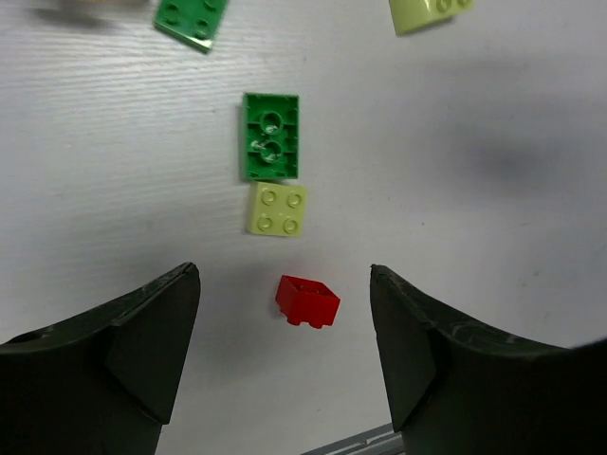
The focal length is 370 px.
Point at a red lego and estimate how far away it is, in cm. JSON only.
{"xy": [306, 300], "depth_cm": 23.3}
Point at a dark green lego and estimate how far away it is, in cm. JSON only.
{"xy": [270, 116], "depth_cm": 21.4}
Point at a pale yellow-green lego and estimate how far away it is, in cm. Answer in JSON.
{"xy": [277, 206], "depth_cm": 22.6}
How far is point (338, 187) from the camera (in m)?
0.26
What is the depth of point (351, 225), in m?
0.27
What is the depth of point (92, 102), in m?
0.20
